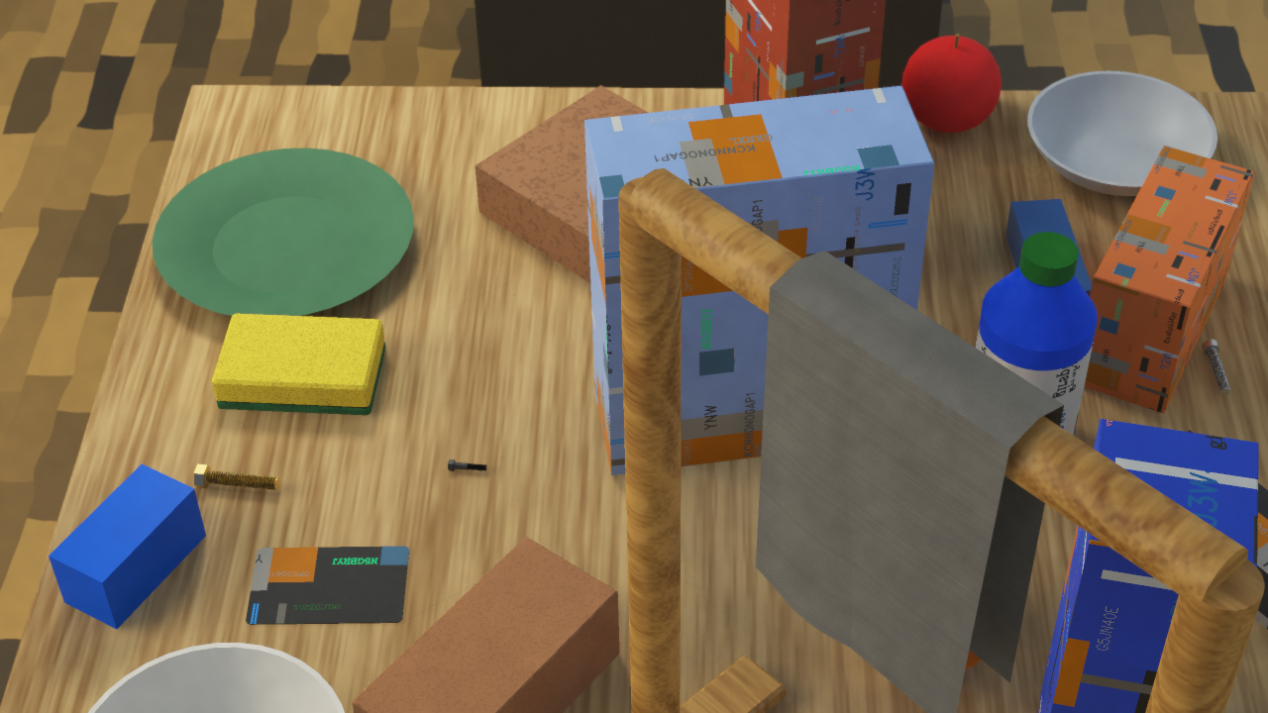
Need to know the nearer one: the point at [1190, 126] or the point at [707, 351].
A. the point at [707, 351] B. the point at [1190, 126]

A. the point at [707, 351]

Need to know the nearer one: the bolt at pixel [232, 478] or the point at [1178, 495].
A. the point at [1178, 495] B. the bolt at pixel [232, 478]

A. the point at [1178, 495]

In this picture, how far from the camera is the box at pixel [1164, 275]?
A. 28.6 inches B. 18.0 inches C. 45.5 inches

C. 45.5 inches

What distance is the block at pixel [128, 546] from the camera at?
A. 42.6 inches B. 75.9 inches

A. 42.6 inches

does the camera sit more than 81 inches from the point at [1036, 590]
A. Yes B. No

B. No

